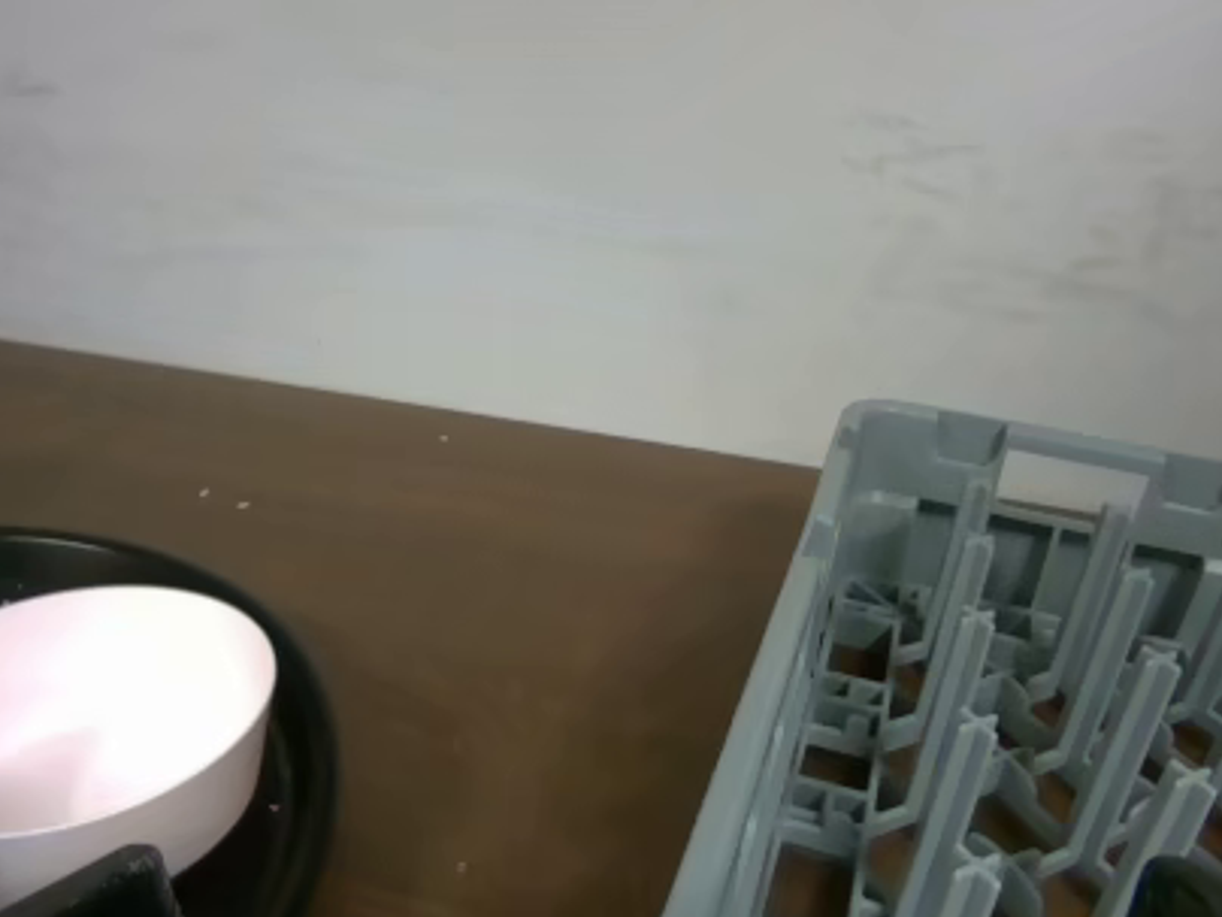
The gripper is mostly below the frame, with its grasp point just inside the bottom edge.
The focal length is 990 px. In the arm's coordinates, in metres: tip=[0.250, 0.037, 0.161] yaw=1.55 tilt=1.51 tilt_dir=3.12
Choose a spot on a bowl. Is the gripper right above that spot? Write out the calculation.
Bowl: pixel (65, 721)
Going straight down, the gripper lands: below the image
Error right in the image ≈ -0.186 m
Error up in the image ≈ 0.196 m
Image right, in the arm's axes = (cos(yaw), sin(yaw)) = (cos(1.55), sin(1.55)) = (0.021, 1.000)
Image up, in the arm's axes = (-sin(yaw), cos(yaw)) = (-1.000, 0.021)
Move = error right × image right + error up × image up = -0.186 × (0.021, 1.000) + 0.196 × (-1.000, 0.021) = (-0.200, -0.182) m
Goal = tip + move = (0.250, 0.037) + (-0.200, -0.182) = (0.050, -0.145) m
Length of the move = √((-0.200)² + (-0.182)²) = 0.270 m
Lined up (within 0.02 m)? 0.270 ≥ 0.02, so no
